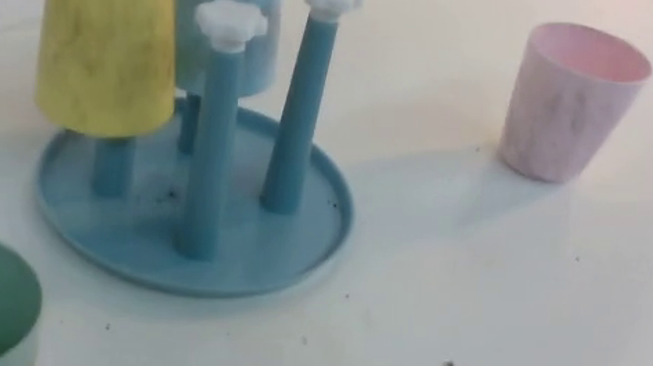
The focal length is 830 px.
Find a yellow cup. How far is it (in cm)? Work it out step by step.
Location: (104, 83)
Opposite edges: (42, 33), (173, 33)
Apparent size = 173 - 42 = 131 px
True size: about 7.1 cm
Distance from the camera = focal length * true size / apparent size = 830 * 7.1 / 131 = 45.0 cm
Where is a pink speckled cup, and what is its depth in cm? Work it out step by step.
Location: (581, 76)
Opposite edges: (552, 181), (597, 30)
Apparent size = sqrt((597 - 552)^2 + (181 - 30)^2) = 158 px
True size: about 10.5 cm
Distance from the camera = focal length * true size / apparent size = 830 * 10.5 / 158 = 55.2 cm
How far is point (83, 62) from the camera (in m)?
0.444
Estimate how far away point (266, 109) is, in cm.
60.7
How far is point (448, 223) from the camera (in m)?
0.540
